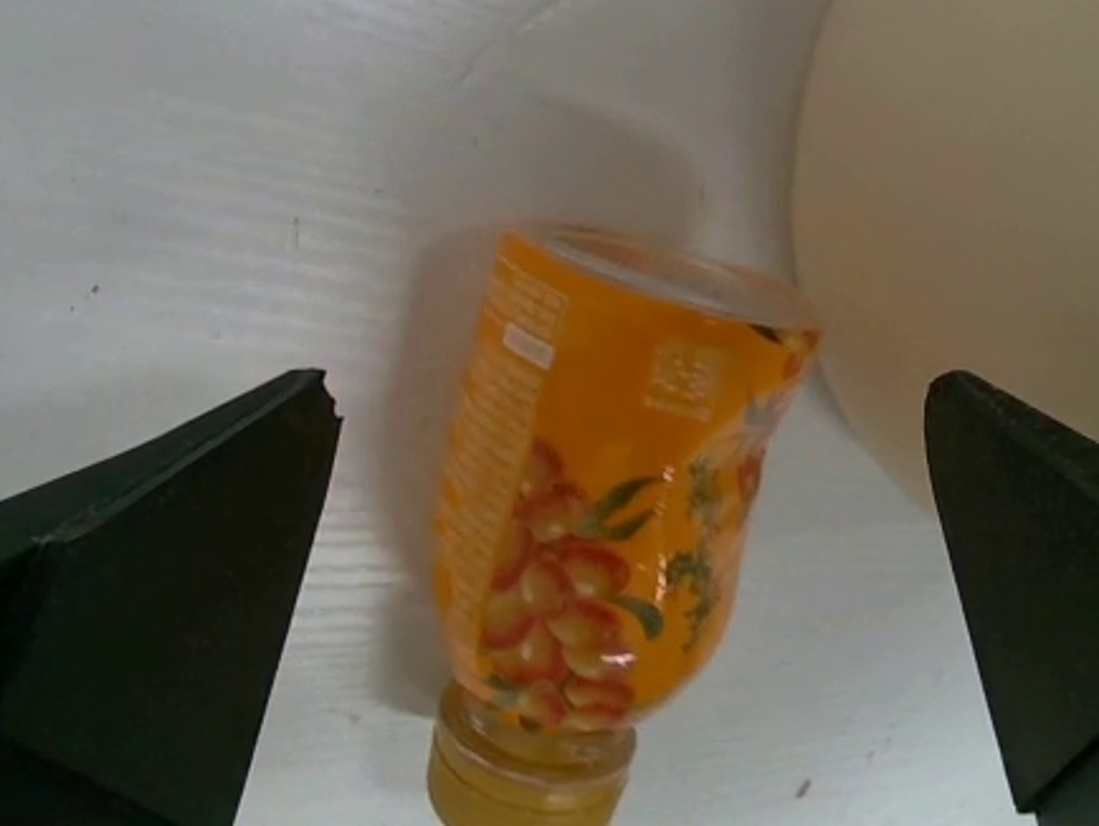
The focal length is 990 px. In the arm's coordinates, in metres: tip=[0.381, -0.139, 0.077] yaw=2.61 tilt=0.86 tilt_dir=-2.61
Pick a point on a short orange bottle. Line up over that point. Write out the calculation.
Short orange bottle: at (634, 371)
Where the gripper would land: (602, 378)
Offset right in the picture ≈ 0.004 m
Offset up in the picture ≈ 0.000 m
Picture right, in the arm's axes = (cos(yaw), sin(yaw)) = (cos(2.61), sin(2.61)) = (-0.862, 0.507)
Picture up, in the arm's axes = (-sin(yaw), cos(yaw)) = (-0.507, -0.862)
Move = offset right · picture right + offset up · picture up = 0.004 · (-0.862, 0.507) + 0.000 · (-0.507, -0.862) = (-0.003, 0.002) m
Target = tip + move = (0.381, -0.139) + (-0.003, 0.002) = (0.378, -0.137) m
Length of the move = √((-0.003)² + 0.002²) = 0.004 m
Already lined up (within 0.02 m)? 0.004 < 0.02, so yes
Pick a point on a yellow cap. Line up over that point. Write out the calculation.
Yellow cap: at (520, 794)
Where the gripper would land: (602, 378)
Offset right in the picture ≈ -0.009 m
Offset up in the picture ≈ -0.083 m
Picture right, in the arm's axes = (cos(yaw), sin(yaw)) = (cos(2.61), sin(2.61)) = (-0.862, 0.507)
Picture up, in the arm's axes = (-sin(yaw), cos(yaw)) = (-0.507, -0.862)
Move = offset right · picture right + offset up · picture up = -0.009 · (-0.862, 0.507) + (-0.083) · (-0.507, -0.862) = (0.050, 0.067) m
Target = tip + move = (0.381, -0.139) + (0.050, 0.067) = (0.431, -0.072) m
Length of the move = √(0.050² + 0.067²) = 0.084 m
Already lined up (within 0.02 m)? 0.084 ≥ 0.02, so no
